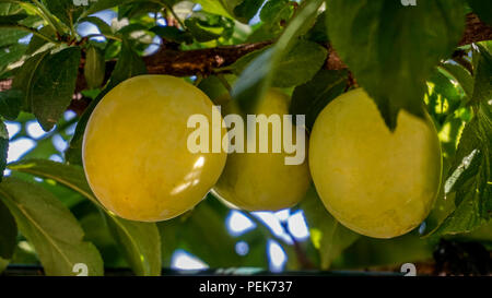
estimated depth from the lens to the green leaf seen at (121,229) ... 382 mm.
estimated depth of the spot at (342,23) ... 265 mm.
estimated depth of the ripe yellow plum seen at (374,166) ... 304 mm.
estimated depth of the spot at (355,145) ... 307 mm.
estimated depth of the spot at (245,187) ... 336 mm.
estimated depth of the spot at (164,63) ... 358 mm.
